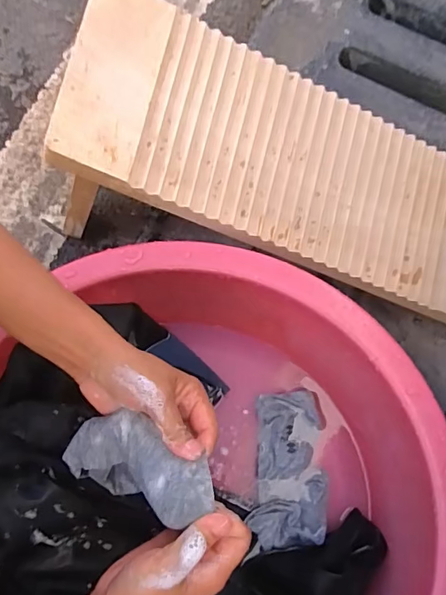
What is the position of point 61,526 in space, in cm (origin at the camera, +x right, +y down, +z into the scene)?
(-14.7, 20.7, 39.6)

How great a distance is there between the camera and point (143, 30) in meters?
0.533

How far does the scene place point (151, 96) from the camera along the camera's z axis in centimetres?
52.1

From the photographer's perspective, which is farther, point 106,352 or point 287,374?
point 287,374

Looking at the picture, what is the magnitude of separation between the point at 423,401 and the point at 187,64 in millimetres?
413

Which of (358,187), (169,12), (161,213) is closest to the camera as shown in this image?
(169,12)

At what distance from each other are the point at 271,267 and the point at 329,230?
0.103 m

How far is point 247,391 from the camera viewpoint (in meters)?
0.571

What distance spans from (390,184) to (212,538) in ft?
1.540

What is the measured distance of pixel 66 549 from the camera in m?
0.404

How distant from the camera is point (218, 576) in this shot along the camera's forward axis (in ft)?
1.037

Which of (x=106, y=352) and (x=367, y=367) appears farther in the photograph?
(x=367, y=367)

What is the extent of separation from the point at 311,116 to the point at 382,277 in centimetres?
19.6

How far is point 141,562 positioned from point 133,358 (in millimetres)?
147

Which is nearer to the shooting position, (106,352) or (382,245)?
(106,352)

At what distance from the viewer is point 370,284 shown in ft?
1.894

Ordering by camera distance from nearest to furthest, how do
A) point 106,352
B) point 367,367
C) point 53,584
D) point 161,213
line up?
point 106,352, point 53,584, point 367,367, point 161,213

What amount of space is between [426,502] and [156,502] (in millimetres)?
267

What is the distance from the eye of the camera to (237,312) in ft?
1.828

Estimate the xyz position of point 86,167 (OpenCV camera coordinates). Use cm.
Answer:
(-13.1, -11.6, 48.4)

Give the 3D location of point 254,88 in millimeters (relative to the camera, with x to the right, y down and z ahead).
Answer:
(31, -214, 573)

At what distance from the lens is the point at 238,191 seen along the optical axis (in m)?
0.537

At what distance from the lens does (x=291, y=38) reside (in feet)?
2.571
